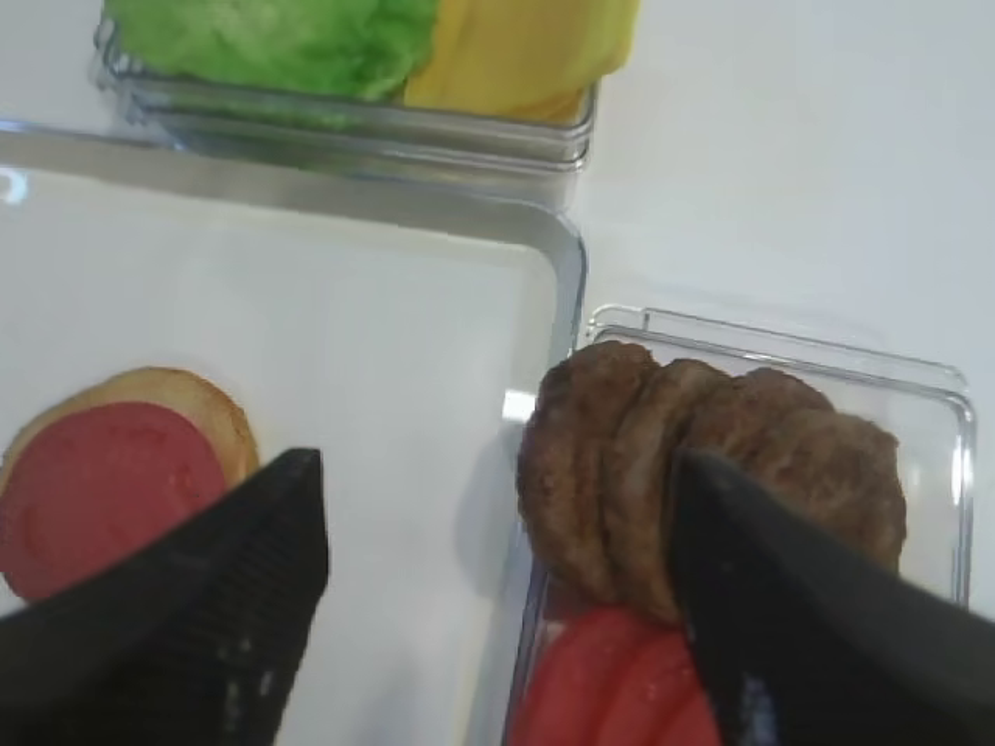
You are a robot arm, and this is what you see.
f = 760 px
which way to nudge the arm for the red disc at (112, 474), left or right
Left, as far as I can tell.
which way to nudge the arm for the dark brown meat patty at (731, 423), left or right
Right, as far as I can tell.
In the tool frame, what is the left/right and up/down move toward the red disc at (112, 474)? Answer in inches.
It's 5.5 inches left and 3.0 inches down.
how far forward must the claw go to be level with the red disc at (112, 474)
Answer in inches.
5.5 inches in the pointing direction.
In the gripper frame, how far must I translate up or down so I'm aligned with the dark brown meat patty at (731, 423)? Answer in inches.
The gripper should go 1.6 inches down.
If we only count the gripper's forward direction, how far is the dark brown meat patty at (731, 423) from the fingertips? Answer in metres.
Close to 0.110 metres.
